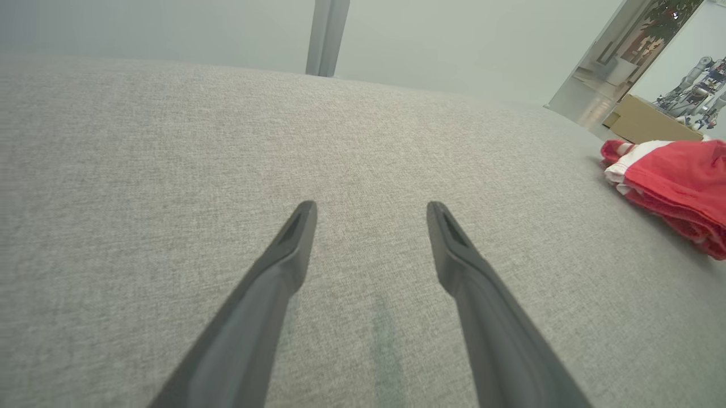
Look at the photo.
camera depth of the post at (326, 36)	59.1 cm
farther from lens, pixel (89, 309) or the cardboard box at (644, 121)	the cardboard box at (644, 121)
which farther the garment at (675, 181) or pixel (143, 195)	the garment at (675, 181)
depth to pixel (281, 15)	52.2 cm
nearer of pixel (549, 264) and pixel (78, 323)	pixel (78, 323)
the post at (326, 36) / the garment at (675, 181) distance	61.7 cm
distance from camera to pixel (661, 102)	237.9 cm
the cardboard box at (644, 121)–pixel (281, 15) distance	270.8 cm
